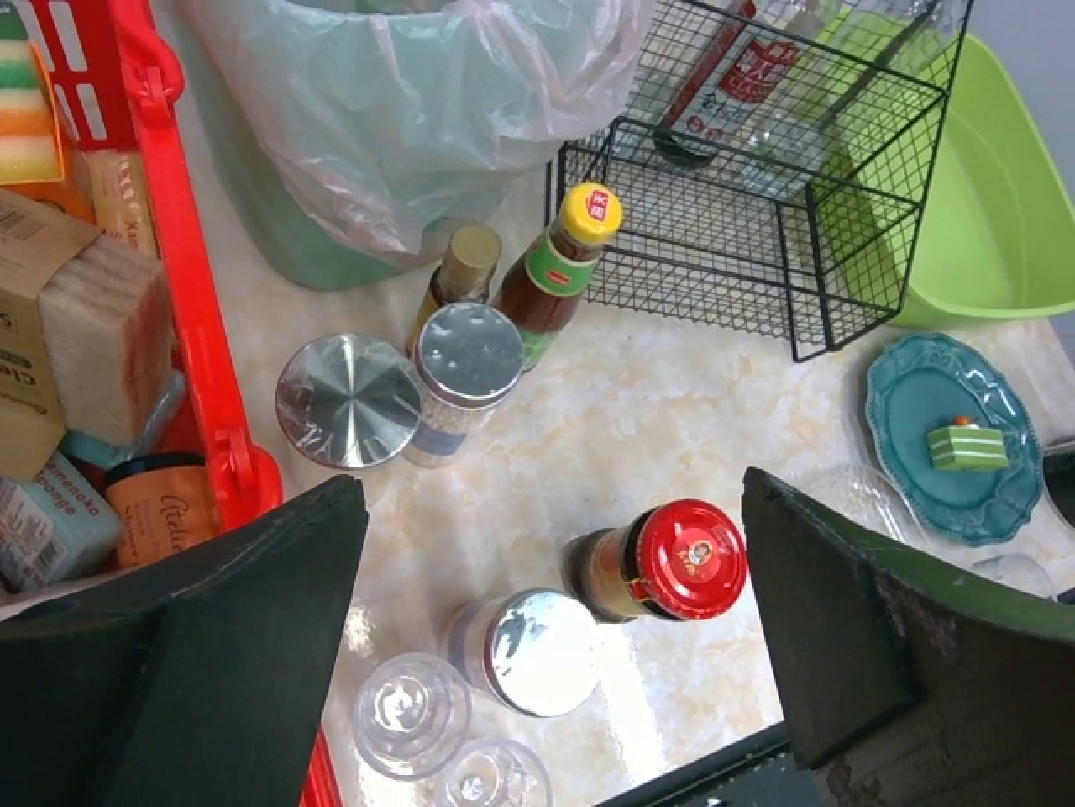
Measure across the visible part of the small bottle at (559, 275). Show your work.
True size ≈ 4.2 cm
Opposite edges: (527, 251), (584, 293)
Size in pixels = √((584 − 527)² + (293 − 251)²) = 71 px
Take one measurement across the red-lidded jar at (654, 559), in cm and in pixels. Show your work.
True size ≈ 5.9 cm
Opposite edges: (654, 510), (656, 616)
Size in pixels = √((656 − 654)² + (616 − 510)²) = 106 px
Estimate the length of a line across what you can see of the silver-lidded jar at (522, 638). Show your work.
True size ≈ 5.3 cm
Opposite edges: (522, 592), (522, 712)
Size in pixels = 712 − 592 = 120 px
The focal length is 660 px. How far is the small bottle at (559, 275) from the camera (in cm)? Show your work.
Distance = focal length × true size / size in pixels = 660 × 4.2 / 71 = 39.0 cm
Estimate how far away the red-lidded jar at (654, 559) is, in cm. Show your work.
Distance = focal length × true size / size in pixels = 660 × 5.9 / 106 = 36.7 cm
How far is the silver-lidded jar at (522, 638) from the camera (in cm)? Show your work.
Distance = focal length × true size / size in pixels = 660 × 5.3 / 120 = 29.1 cm
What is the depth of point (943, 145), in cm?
77.7
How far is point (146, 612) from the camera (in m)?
0.07
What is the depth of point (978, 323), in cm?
62.6
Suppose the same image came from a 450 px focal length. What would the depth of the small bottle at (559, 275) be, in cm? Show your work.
Distance = focal length × true size / size in pixels = 450 × 4.2 / 71 = 26.6 cm
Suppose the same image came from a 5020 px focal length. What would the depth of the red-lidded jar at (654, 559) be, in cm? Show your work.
Distance = focal length × true size / size in pixels = 5020 × 5.9 / 106 = 279.4 cm
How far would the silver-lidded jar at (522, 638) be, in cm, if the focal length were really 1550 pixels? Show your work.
Distance = focal length × true size / size in pixels = 1550 × 5.3 / 120 = 68.5 cm
